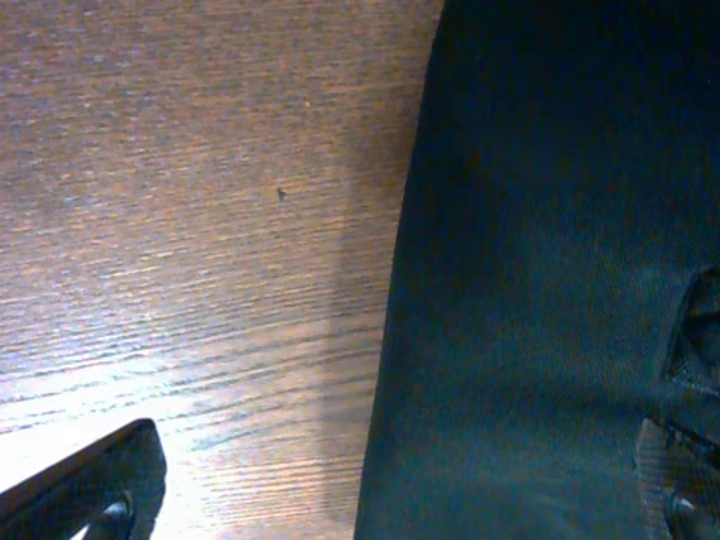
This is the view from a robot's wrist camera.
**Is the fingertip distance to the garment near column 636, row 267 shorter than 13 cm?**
yes

